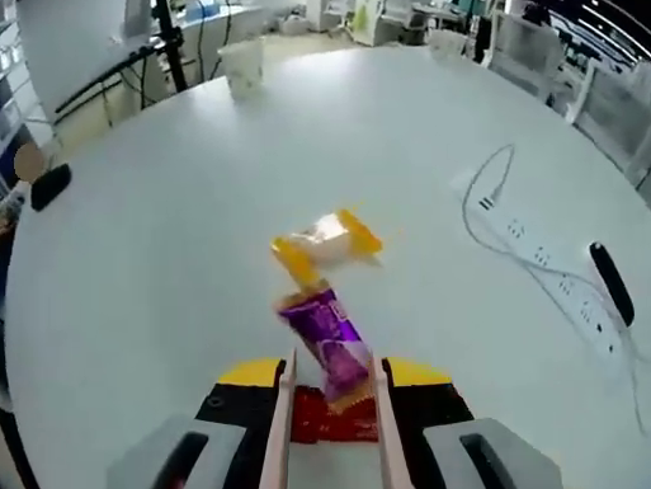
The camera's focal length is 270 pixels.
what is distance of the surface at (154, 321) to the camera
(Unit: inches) 6.9 inches or so.
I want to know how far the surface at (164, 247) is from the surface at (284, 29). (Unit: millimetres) That's roughly 4334 millimetres.
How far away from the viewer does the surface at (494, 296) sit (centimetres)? About 19.3 centimetres from the camera.
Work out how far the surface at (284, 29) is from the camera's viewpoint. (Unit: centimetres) I'd estimate 308.2 centimetres.
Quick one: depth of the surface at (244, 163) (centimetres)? It's roughly 27.6 centimetres from the lens.
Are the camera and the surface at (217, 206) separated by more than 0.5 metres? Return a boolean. False
